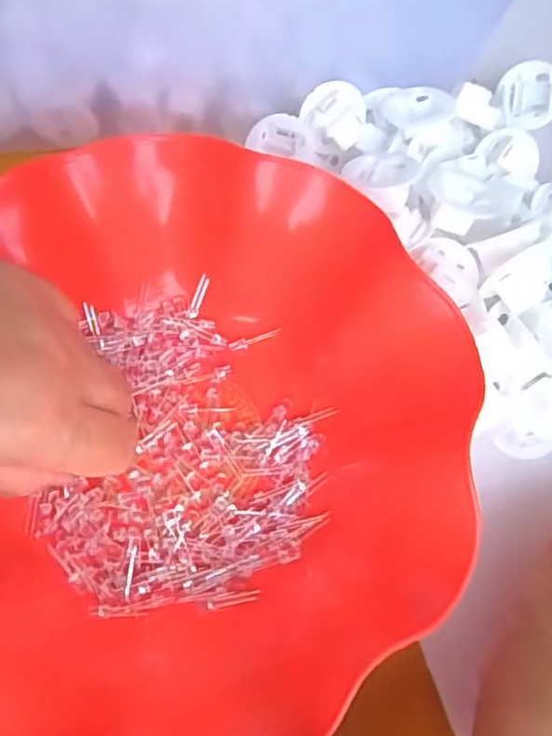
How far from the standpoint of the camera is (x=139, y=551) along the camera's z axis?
0.262 meters

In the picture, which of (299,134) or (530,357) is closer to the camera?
(530,357)

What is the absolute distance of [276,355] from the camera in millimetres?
298

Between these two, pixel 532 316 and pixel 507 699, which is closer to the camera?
pixel 507 699

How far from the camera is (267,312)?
29.7 centimetres

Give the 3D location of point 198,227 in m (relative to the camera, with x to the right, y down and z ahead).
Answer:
(-0.035, -0.063, 0.287)

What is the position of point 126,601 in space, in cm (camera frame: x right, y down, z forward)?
(-5.9, 9.2, 25.1)

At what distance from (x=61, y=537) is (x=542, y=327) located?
0.217 m

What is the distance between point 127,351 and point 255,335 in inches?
2.37

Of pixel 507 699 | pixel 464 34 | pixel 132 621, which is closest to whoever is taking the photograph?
pixel 507 699

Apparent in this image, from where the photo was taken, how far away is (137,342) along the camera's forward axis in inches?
11.73

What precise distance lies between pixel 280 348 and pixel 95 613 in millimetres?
137

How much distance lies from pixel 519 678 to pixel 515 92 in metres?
0.284

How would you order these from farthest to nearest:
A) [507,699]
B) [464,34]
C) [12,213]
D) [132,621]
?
[464,34], [12,213], [132,621], [507,699]

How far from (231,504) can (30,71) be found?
0.226m

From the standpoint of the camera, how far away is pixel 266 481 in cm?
27.5

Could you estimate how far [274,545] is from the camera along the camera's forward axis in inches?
10.38

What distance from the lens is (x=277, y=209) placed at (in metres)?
0.273

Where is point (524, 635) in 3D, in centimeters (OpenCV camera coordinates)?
(7.8, 8.4, 20.2)

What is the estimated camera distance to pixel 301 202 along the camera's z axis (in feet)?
0.875

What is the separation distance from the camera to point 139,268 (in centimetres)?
29.4

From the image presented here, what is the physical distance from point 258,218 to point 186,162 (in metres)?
0.039

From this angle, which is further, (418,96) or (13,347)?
(418,96)
